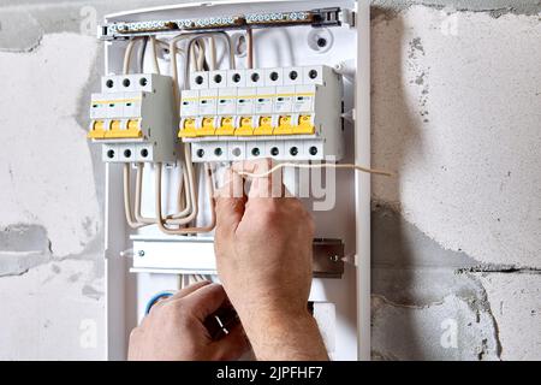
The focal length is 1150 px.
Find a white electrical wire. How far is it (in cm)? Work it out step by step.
Location: (313, 166)
Edge pixels: (235, 171), (390, 172)
Size in the image = sqrt((390 - 235)**2 + (172 - 171)**2) = 155 px
Real size ~ 13.8 cm
Depth = focal length * real size / size in the image = 1150 * 13.8 / 155 = 102.4 cm
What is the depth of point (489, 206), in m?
1.07
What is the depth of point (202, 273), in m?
1.10
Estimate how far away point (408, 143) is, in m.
1.10
